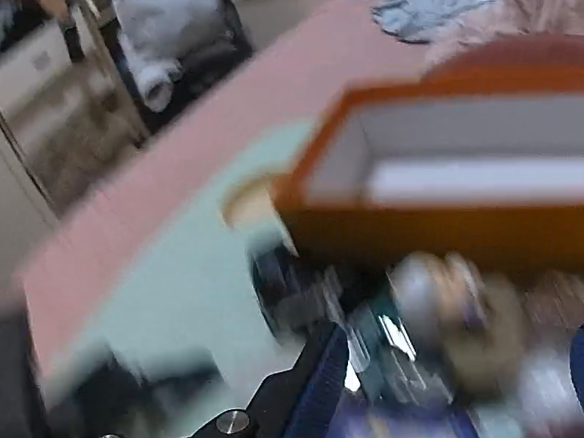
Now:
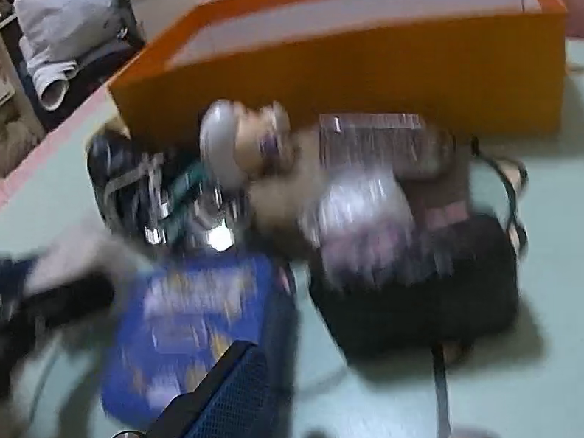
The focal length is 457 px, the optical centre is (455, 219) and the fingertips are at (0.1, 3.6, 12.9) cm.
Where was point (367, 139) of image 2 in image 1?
[557, 308]
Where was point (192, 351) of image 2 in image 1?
out of view
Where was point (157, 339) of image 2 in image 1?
out of view
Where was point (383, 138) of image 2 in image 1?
[570, 307]
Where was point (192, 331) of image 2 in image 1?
out of view
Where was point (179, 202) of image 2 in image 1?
[374, 350]
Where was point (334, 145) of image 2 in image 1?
[526, 312]
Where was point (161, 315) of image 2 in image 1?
out of view
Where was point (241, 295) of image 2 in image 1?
out of view
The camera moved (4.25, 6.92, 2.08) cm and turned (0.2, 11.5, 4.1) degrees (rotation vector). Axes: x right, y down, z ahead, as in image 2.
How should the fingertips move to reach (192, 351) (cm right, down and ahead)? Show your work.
Match in image 1: out of view, so can't triangulate
Estimated depth ≈ 11.6 cm
Right of the camera ≈ -7.9 cm
Down from the camera ≈ 4.0 cm
From the fingertips = (right, down, depth) − fingertips = (-7.9, 4.0, 11.6) − (0.1, 3.6, 12.9) = (-8.0, 0.4, -1.3) cm
Between the fingers? no
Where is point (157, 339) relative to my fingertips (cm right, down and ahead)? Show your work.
Match in image 1: out of view, so can't triangulate
Estimated depth ≈ 11.9 cm
Right of the camera ≈ -9.5 cm
Down from the camera ≈ 3.8 cm
From the fingertips = (right, down, depth) − fingertips = (-9.5, 3.8, 11.9) − (0.1, 3.6, 12.9) = (-9.6, 0.2, -1.0) cm
Between the fingers? no
